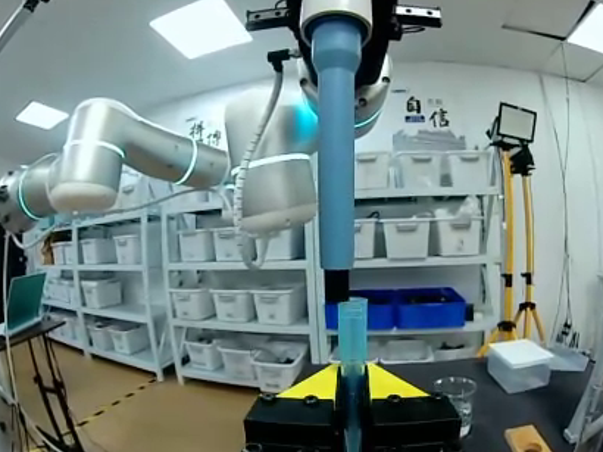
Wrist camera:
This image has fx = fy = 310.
<question>What's the camera's distance to the spot at pixel (380, 212)? Reply in plain English.</question>
<answer>It's 2.2 m away.</answer>
<question>Along the viewing direction, how far away is the spot at pixel (211, 435)? Reply in plain English.</question>
<answer>1.4 m, roughly.</answer>
<question>camera to the spot at pixel (209, 279) distance pls
Reply in plain English.</question>
<answer>Maybe 2.6 m.</answer>
